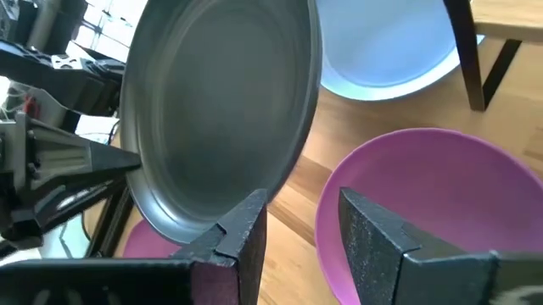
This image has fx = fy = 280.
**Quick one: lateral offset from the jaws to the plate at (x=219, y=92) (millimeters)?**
50 mm left.

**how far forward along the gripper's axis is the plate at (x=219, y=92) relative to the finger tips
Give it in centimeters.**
Roughly 9.4 cm.

